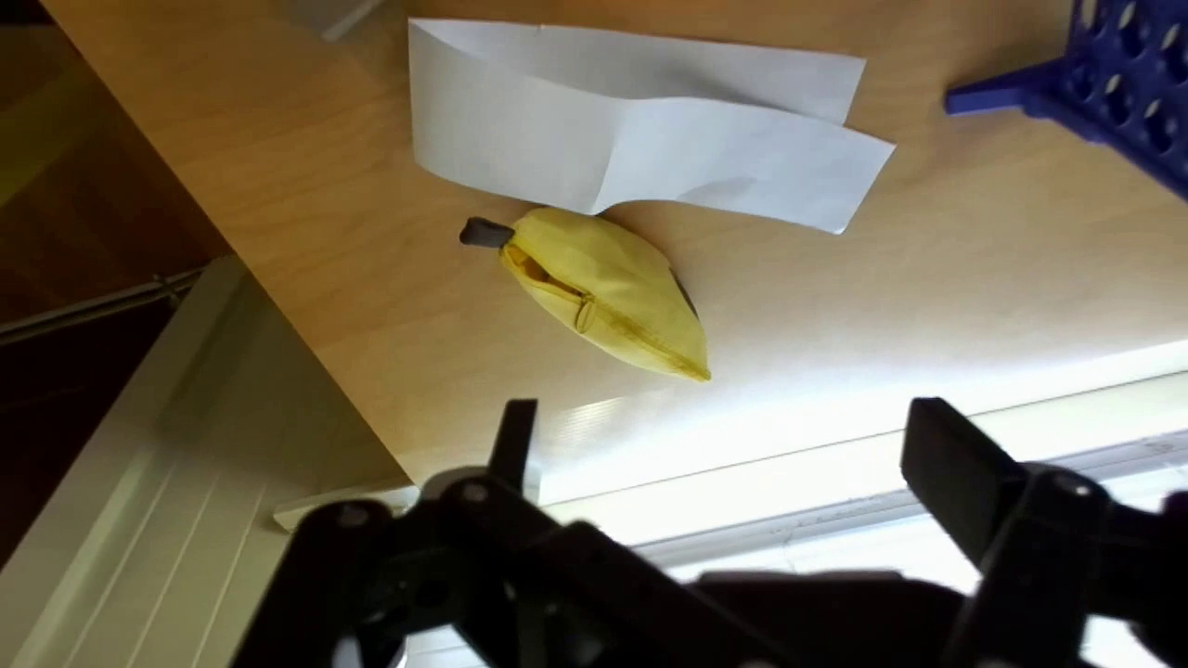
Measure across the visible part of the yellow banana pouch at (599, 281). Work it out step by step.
Actual size ≈ 8.1 cm
Endpoints: (569, 330), (631, 232)
Size in the image = √((631 - 569)² + (330 - 232)²) = 116 px
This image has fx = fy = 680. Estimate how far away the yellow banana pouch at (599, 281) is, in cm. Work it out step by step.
Distance = focal length × actual size / size in the image = 680 × 8.1 / 116 = 47.5 cm
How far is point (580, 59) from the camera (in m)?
0.408
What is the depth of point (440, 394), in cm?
59.9
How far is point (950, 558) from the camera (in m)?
0.584
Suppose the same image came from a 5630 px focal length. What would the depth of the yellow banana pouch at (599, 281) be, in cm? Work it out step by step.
Distance = focal length × actual size / size in the image = 5630 × 8.1 / 116 = 393.1 cm
